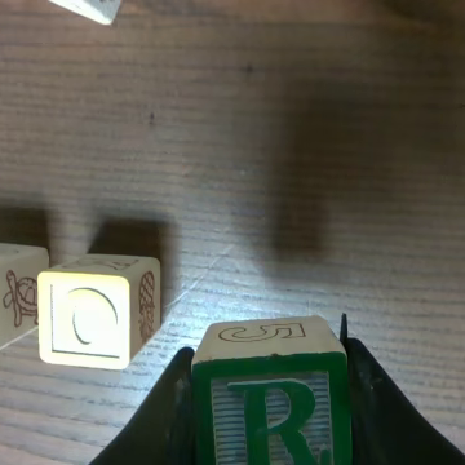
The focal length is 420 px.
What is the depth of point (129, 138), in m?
0.150
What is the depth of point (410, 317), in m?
0.150
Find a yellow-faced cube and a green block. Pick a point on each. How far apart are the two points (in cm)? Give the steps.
Yellow-faced cube: pixel (100, 291), depth: about 12.7 cm
Green block: pixel (269, 362), depth: about 7.5 cm
Difference in the image plane: about 5.0 cm
Depth difference = 12.7 - 7.5 = 5.2 cm
Straight-line distance = sqrt(difference in the image plane^2 + depth difference^2) = sqrt(5.0^2 + 5.2^2) = 7.2 cm
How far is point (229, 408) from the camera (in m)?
0.073
